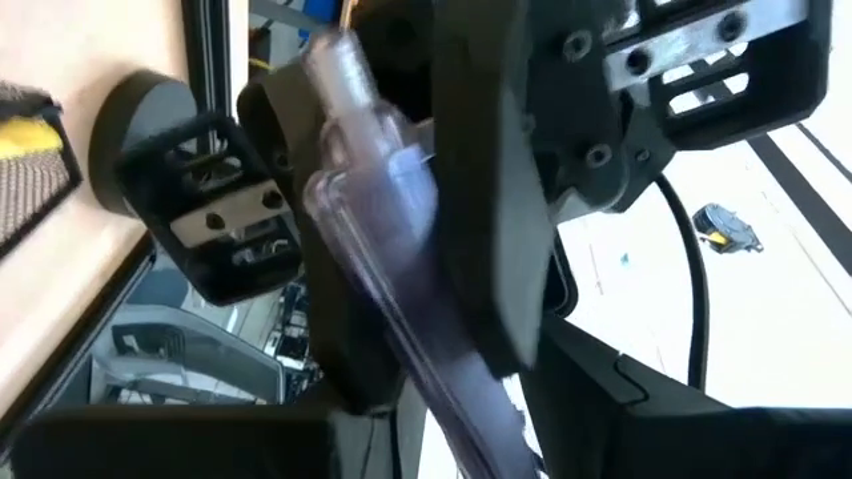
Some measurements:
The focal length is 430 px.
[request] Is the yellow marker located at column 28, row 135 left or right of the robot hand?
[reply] Left.
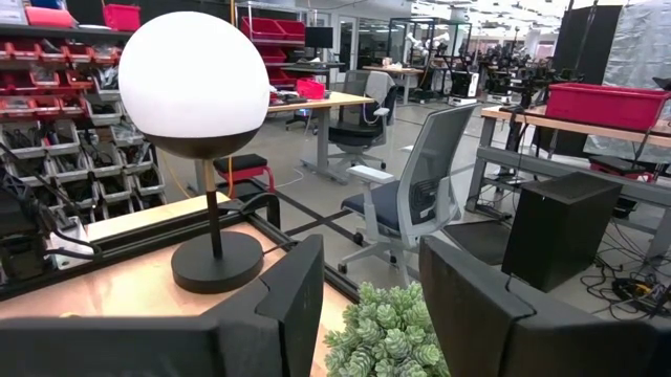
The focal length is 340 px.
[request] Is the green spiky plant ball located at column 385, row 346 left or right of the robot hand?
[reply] Right.
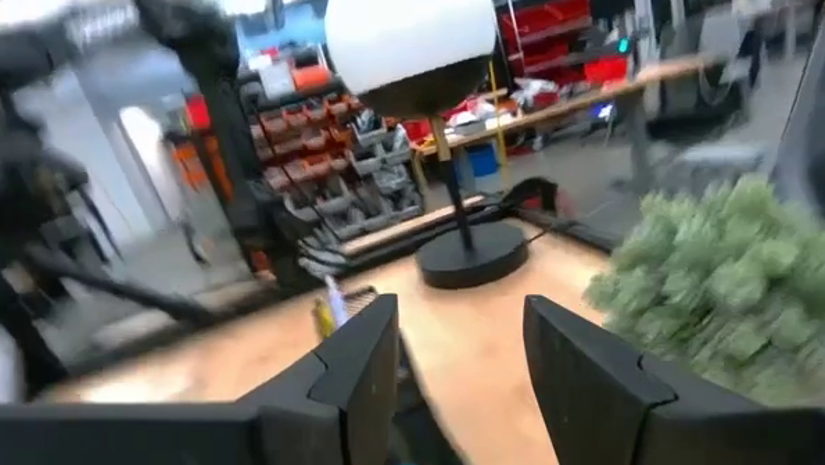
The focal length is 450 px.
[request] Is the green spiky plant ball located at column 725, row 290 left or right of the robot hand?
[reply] Right.
